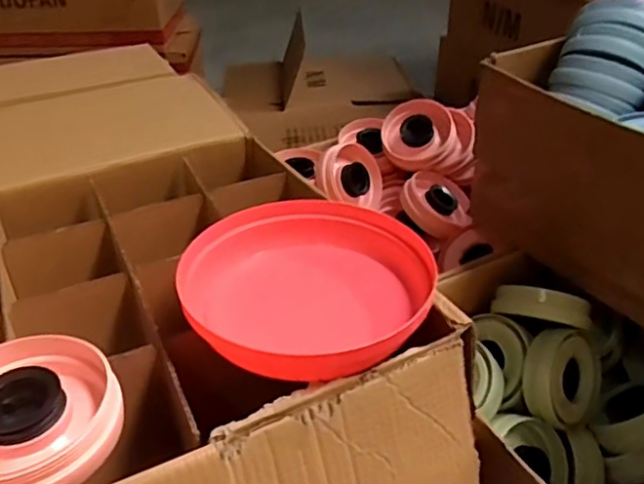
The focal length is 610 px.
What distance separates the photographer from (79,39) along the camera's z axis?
1824 mm

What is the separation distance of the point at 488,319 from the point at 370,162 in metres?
0.393

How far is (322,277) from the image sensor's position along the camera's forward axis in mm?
600

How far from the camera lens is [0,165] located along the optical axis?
3.054 feet

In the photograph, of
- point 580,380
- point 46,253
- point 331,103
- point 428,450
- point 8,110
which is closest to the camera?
point 428,450

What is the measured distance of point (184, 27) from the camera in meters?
2.004

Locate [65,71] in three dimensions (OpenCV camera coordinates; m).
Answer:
(-0.469, -0.312, 1.113)

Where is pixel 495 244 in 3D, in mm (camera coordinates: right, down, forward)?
(281, 4, 988)

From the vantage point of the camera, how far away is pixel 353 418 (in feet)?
1.602

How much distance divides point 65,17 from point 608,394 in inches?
67.68

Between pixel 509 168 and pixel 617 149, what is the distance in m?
0.209

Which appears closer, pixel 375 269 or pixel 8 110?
pixel 375 269

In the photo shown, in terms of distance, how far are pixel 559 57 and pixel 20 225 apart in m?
0.787

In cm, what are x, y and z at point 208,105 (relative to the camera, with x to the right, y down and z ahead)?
(-18.5, -22.2, 98.9)

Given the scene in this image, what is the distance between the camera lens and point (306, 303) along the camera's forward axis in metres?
0.579

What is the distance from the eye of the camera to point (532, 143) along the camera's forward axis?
0.819 m

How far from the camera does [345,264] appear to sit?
0.607 meters

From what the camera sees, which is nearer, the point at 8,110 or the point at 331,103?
the point at 8,110

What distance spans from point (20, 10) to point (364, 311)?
166.4 cm

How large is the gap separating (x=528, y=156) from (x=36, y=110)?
30.04 inches

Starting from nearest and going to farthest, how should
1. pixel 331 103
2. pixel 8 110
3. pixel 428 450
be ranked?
pixel 428 450 → pixel 8 110 → pixel 331 103

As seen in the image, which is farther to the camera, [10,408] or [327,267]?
[327,267]

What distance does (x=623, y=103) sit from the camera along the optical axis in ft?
2.719
